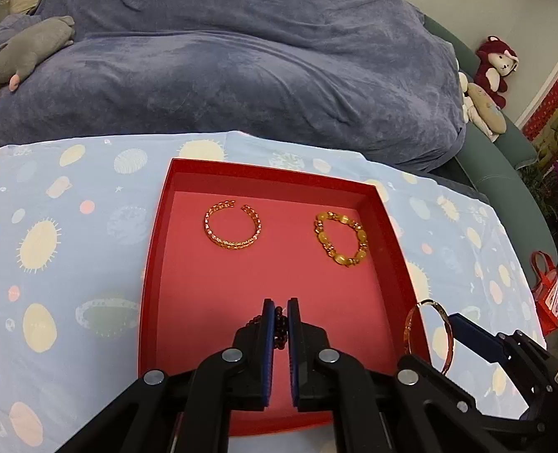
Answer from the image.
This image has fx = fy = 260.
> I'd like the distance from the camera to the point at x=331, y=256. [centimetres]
27.9 centimetres
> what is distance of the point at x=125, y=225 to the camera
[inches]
9.2 inches
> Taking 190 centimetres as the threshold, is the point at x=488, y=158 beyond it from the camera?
No
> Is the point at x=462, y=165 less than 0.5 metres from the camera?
No
